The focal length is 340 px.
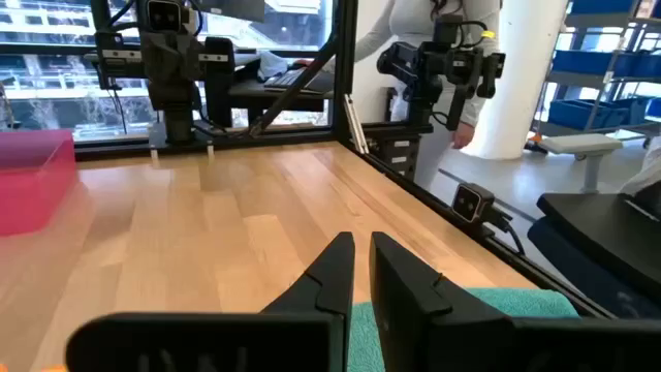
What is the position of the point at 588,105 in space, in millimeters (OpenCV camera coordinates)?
(2131, -699, 2766)

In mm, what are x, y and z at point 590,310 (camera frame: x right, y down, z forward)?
(254, 120, 327)

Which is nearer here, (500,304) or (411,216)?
(500,304)

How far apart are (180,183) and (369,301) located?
0.382m

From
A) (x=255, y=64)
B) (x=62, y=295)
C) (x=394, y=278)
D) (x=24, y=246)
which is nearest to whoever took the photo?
(x=394, y=278)

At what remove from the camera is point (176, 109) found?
0.667 m

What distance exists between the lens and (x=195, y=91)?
67.2 centimetres

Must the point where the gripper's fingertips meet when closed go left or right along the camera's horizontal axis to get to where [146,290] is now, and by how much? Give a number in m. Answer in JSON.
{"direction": "left", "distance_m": 0.192}

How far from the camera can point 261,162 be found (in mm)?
657

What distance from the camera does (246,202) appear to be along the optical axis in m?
0.500

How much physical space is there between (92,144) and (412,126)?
0.758 meters

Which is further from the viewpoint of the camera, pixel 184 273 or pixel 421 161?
pixel 421 161

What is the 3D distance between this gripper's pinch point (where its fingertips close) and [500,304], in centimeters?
28.4

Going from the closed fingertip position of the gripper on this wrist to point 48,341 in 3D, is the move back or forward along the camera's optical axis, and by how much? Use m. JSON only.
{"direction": "forward", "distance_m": 0.156}

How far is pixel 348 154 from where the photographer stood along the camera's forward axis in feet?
2.412

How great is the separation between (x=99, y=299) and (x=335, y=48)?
64.1 centimetres

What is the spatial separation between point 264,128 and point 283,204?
0.312m

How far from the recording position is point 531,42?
2.528m

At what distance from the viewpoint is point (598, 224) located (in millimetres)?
729

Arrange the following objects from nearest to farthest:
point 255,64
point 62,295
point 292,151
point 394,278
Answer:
point 394,278 → point 62,295 → point 292,151 → point 255,64

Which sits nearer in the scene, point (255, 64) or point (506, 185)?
point (255, 64)

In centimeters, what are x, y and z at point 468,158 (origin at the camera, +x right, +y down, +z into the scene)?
(119.7, -27.4, 296.1)

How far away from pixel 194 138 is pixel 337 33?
38.6cm

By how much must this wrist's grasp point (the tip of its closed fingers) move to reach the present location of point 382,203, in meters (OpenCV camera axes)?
(0.067, 0.002, 0.415)

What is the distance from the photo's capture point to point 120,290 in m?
0.320

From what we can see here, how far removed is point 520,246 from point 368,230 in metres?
0.194

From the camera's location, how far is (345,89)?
0.789 m
